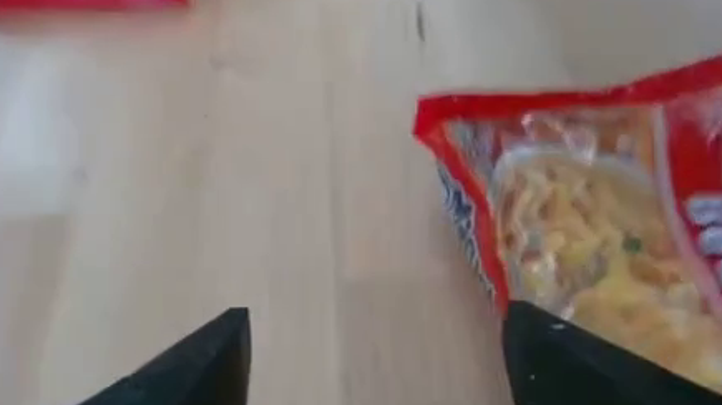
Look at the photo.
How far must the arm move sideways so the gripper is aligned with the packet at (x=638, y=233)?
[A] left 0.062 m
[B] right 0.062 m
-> B
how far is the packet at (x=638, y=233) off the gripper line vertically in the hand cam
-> Up 0.016 m.
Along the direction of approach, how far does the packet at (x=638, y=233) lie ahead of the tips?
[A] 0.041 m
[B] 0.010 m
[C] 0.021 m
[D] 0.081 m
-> C
